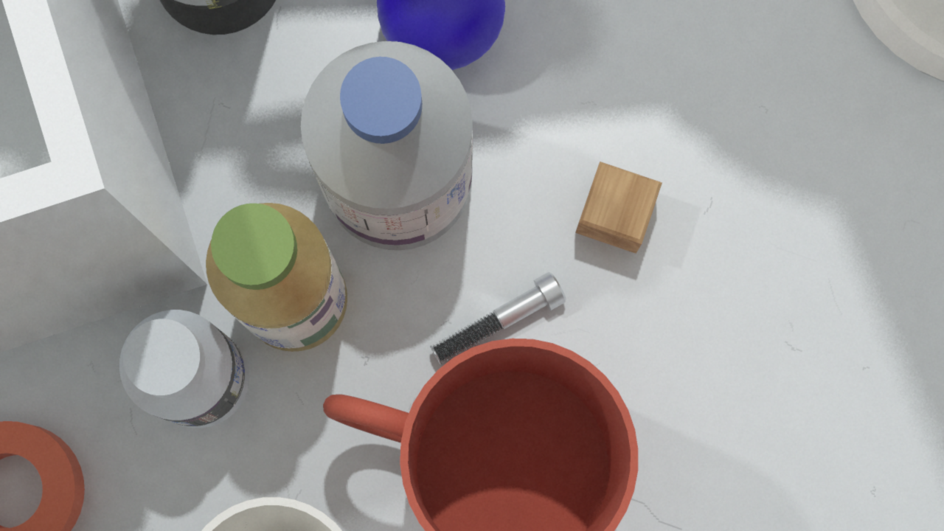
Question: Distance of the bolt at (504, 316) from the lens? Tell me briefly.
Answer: The estimated depth of the bolt at (504, 316) from the camera is 76.0 cm.

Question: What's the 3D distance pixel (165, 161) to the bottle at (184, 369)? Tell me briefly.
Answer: Measured in 3D, the distance from pixel (165, 161) to the bottle at (184, 369) is 13.1 cm.

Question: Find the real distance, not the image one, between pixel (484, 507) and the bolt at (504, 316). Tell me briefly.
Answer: Going straight from pixel (484, 507) to the bolt at (504, 316) covers 8.4 cm.

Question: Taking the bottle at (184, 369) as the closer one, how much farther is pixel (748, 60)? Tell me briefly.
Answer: Pixel (748, 60) is more remote from the camera than the bottle at (184, 369) by 11.6 cm.

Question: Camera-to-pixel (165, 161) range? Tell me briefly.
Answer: Pixel (165, 161) lies at roughly 77.0 cm from the camera.

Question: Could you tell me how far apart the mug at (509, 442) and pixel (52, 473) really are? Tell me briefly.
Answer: A string stretched from the mug at (509, 442) to pixel (52, 473) would measure 19.8 cm.

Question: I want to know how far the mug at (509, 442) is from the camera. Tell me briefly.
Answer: From where the picture was taken, the mug at (509, 442) is about 76.0 cm away.

